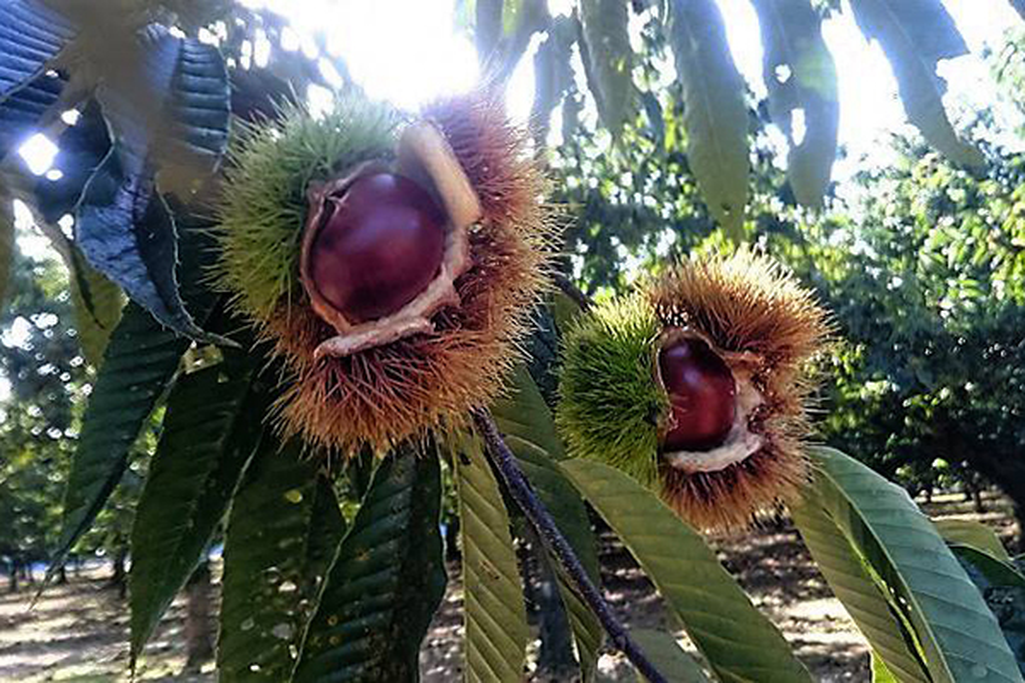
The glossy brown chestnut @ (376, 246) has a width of 3 cm.
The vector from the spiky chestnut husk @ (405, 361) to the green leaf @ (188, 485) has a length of 6 cm.
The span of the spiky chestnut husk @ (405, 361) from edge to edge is 8 cm.
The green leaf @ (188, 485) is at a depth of 40 cm.
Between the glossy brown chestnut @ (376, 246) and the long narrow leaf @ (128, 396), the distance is 7 cm.
